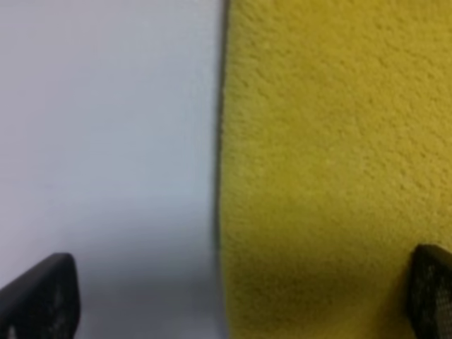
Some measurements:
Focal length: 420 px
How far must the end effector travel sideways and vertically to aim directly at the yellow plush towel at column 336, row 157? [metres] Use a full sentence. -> Getting the TCP in line with the yellow plush towel at column 336, row 157 takes 0.03 meters to the right and 0.03 meters up.
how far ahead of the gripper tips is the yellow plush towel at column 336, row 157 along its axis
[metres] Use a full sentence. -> For the fingertips to be even with the yellow plush towel at column 336, row 157, the arm must advance 0.01 meters.
